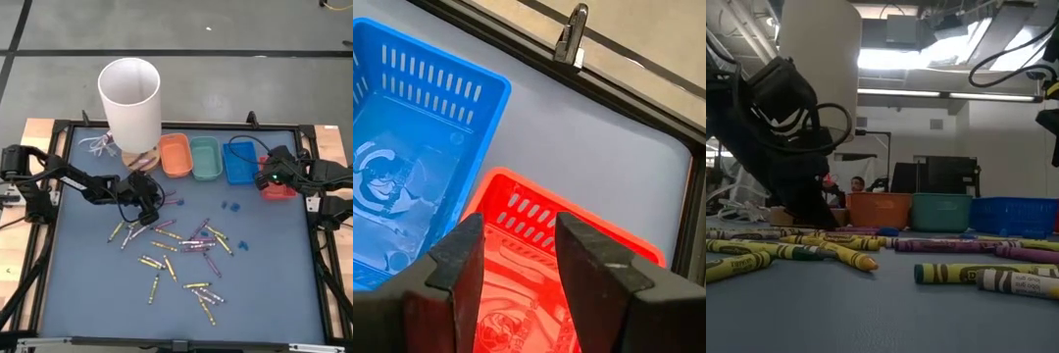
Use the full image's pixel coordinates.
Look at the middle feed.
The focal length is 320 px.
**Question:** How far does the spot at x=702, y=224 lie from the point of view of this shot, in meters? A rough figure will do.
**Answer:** 0.27 m

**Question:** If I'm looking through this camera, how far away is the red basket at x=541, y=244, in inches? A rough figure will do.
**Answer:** 9 in

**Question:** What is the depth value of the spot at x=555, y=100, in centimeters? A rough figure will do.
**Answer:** 29 cm

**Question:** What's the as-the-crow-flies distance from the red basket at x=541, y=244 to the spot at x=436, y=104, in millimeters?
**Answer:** 129 mm

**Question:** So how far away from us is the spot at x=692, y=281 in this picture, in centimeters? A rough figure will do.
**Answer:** 25 cm

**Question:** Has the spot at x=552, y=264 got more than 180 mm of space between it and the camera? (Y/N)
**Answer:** Y

